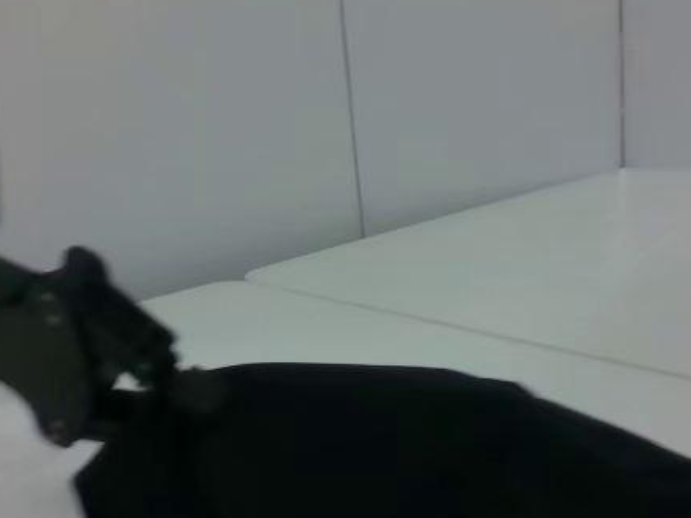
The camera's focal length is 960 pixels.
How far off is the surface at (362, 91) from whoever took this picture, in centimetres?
Approx. 99.6 centimetres
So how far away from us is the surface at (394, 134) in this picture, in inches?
Approx. 40.5 inches
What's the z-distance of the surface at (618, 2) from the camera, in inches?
Approx. 46.4 inches
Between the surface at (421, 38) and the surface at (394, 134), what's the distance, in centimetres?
Approx. 10.3 centimetres
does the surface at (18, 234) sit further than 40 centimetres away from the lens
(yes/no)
Yes
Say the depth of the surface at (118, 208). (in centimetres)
Approx. 86.3 centimetres
